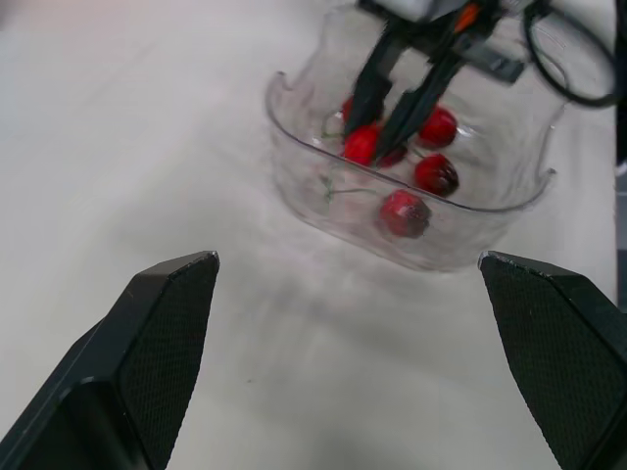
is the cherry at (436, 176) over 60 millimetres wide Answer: No
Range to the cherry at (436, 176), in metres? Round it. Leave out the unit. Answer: 0.25
